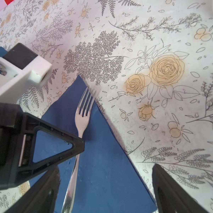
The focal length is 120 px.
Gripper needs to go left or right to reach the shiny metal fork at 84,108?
left
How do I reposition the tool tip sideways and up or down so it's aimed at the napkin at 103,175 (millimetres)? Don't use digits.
left by two millimetres and down by sixty-six millimetres
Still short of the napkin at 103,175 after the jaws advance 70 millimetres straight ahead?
no
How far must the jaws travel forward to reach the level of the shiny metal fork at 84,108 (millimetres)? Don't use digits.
one hundred eight millimetres
